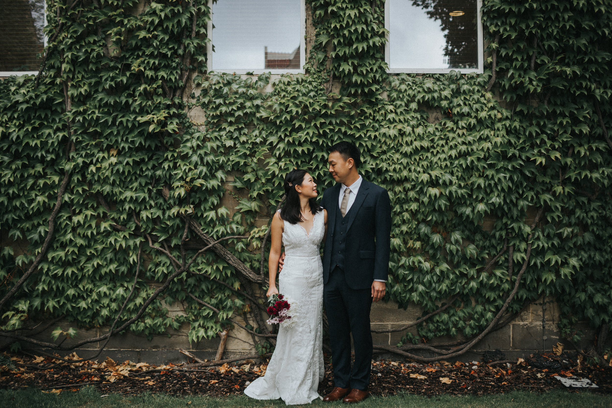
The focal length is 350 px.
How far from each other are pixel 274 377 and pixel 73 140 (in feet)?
11.7

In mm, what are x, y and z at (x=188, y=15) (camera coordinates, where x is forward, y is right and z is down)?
(4219, -1399, -2244)

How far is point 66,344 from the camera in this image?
167 inches

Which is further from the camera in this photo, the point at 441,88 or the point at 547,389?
the point at 441,88

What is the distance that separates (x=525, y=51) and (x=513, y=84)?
43cm

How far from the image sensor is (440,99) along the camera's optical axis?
14.0ft

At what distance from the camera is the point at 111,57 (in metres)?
4.26

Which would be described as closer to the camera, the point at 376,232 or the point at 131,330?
the point at 376,232

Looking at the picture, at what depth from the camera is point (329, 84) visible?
4359 mm

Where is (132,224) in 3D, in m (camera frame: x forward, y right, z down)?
(4.21, -2.07, 0.25)

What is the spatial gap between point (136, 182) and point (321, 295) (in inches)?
101

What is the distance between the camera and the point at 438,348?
4242mm

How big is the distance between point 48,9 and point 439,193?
5184mm

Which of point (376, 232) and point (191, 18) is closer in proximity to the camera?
point (376, 232)

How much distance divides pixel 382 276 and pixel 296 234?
2.83 feet

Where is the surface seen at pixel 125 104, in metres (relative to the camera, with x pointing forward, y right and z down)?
(4.26, -2.17, -1.19)

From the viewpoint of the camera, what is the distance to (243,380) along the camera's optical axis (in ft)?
12.3

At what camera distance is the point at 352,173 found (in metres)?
3.37

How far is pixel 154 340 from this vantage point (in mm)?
4277

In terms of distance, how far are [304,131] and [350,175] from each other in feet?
3.58

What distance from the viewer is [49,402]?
3203 millimetres
